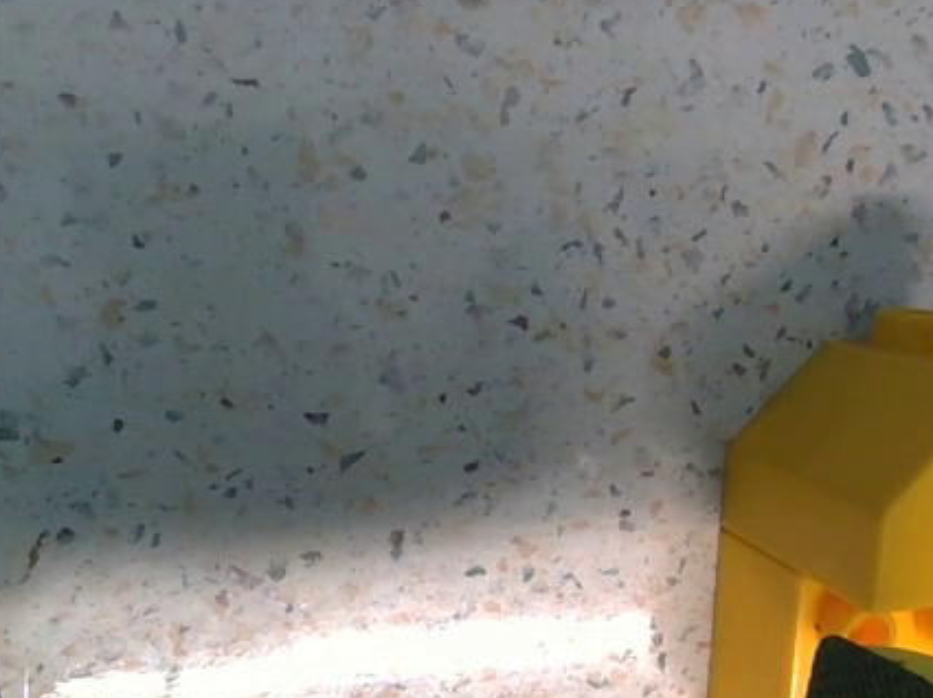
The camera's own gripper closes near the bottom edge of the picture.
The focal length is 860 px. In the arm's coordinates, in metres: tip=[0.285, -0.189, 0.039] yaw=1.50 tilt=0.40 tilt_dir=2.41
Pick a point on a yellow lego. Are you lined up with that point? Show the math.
Yellow lego: at (909, 479)
Where the gripper would land: (351, 585)
Gap right in the picture ≈ 0.063 m
Gap up in the picture ≈ 0.019 m
Picture right, in the arm's axes = (cos(yaw), sin(yaw)) = (cos(1.50), sin(1.50)) = (0.071, 0.997)
Picture up, in the arm's axes = (-sin(yaw), cos(yaw)) = (-0.997, 0.071)
Move = gap right * picture right + gap up * picture up = 0.063 * (0.071, 0.997) + 0.019 * (-0.997, 0.071) = (-0.014, 0.064) m
Target = tip + move = (0.285, -0.189) + (-0.014, 0.064) = (0.271, -0.125) m
Length of the move = sqrt((-0.014)^2 + 0.064^2) = 0.066 m
Lined up (within 0.02 m)? 0.066 >= 0.02, so no
